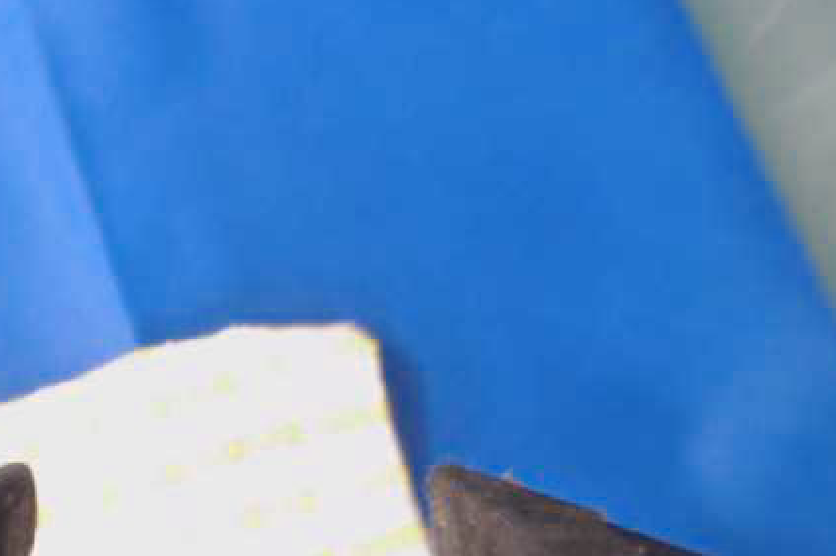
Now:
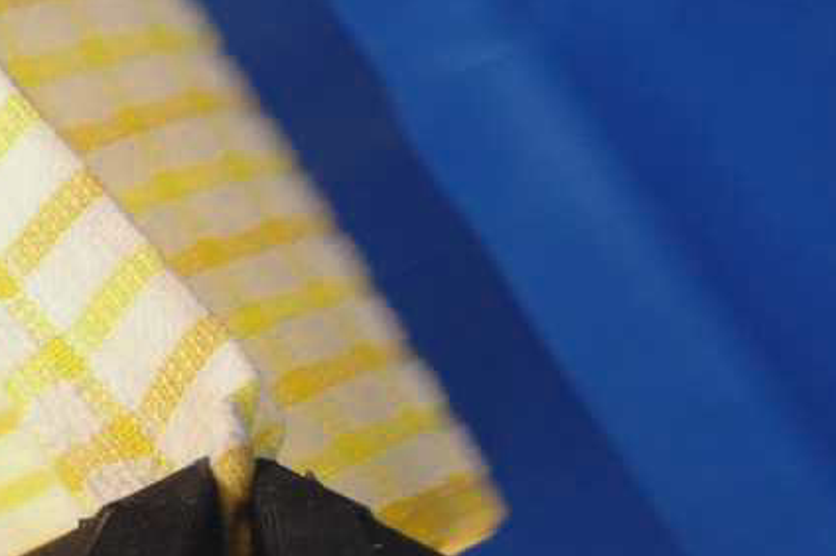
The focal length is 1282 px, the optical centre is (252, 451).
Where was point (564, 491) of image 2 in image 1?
out of view
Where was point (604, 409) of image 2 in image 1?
out of view
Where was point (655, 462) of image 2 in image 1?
out of view
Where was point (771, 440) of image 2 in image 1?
out of view
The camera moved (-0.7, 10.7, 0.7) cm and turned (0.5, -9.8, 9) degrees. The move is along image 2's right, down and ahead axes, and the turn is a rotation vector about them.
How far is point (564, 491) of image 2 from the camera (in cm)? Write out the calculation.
Match in image 1: out of view, so can't triangulate
Depth: about 22.4 cm
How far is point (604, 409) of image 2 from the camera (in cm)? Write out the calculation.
Match in image 1: out of view, so can't triangulate
Depth: about 22.7 cm
